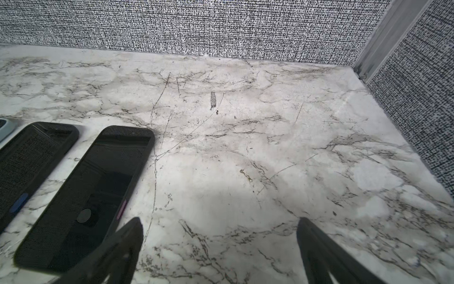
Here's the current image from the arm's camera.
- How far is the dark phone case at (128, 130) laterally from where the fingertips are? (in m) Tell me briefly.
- 0.126 m left.
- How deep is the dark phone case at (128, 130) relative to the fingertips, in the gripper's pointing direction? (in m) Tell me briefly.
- It's 0.142 m.
